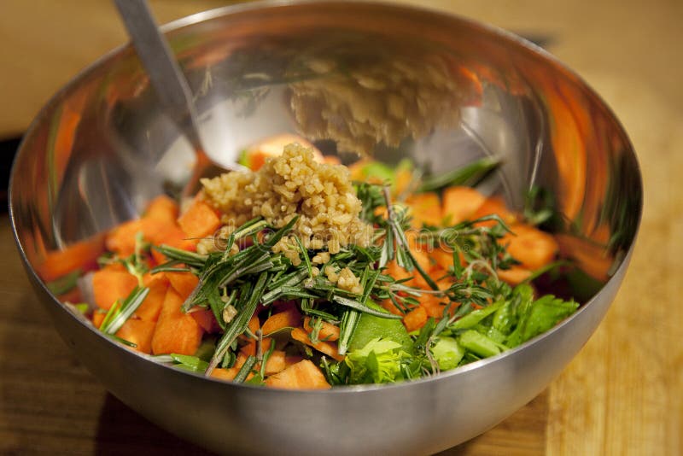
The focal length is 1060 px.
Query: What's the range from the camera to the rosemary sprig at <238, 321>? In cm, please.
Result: 37.0
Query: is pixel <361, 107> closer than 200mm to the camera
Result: no
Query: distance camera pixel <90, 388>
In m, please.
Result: 0.416
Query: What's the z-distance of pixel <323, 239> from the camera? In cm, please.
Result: 37.9
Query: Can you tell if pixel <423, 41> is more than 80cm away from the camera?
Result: no
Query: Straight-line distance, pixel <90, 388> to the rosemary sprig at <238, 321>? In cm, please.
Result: 8.4
